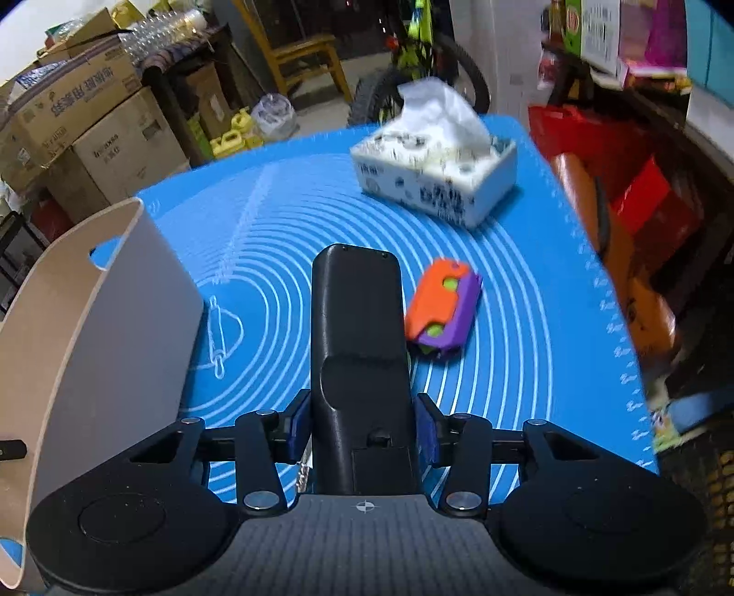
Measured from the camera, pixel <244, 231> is 34.7 centimetres away.
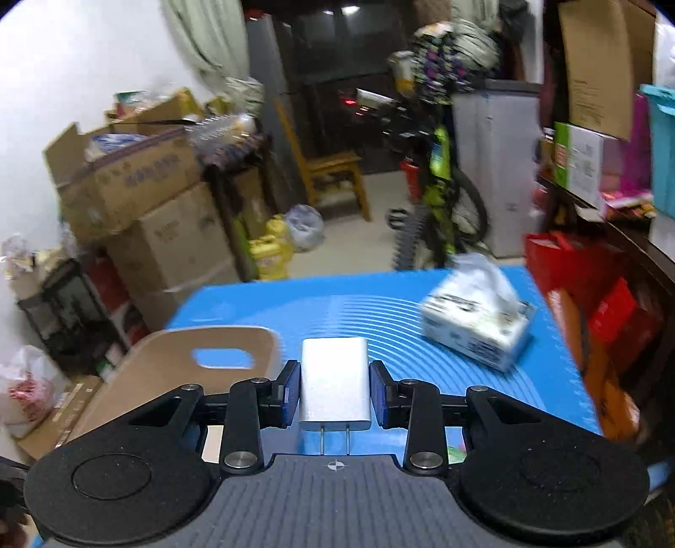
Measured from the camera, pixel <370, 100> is 111.0 centimetres away.
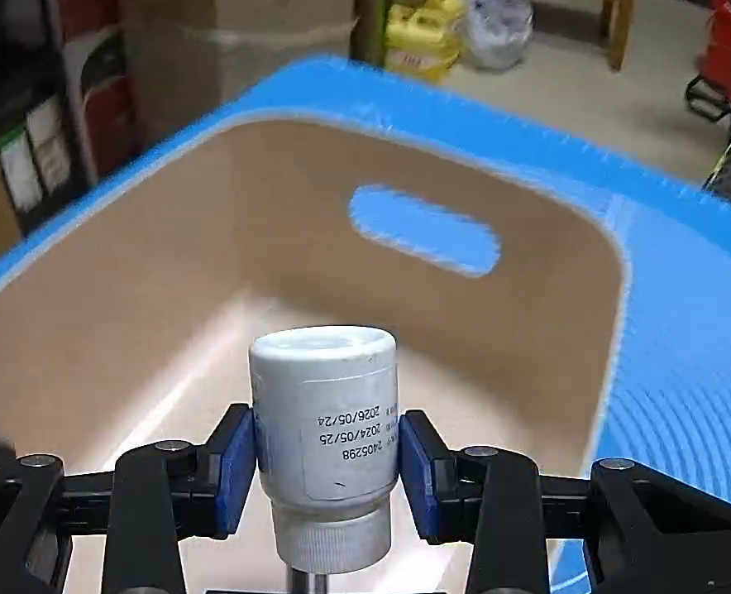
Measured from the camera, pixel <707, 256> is 42.9 centimetres away.
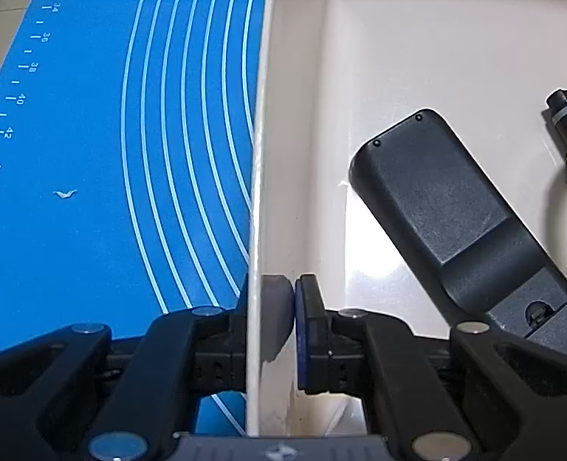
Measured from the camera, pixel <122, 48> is 26.1 centimetres away.
